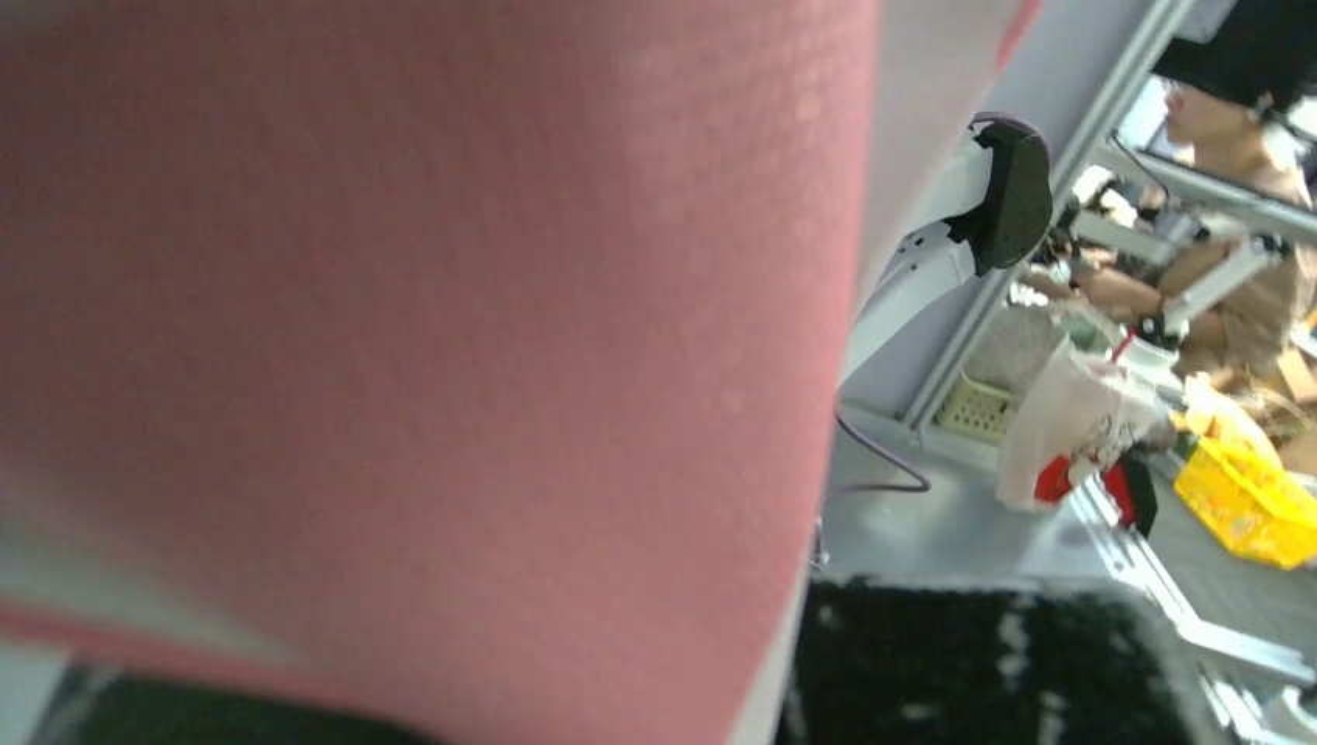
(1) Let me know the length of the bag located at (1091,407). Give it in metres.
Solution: 0.186
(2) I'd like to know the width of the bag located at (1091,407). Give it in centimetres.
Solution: 11.0
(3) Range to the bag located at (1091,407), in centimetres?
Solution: 67.5
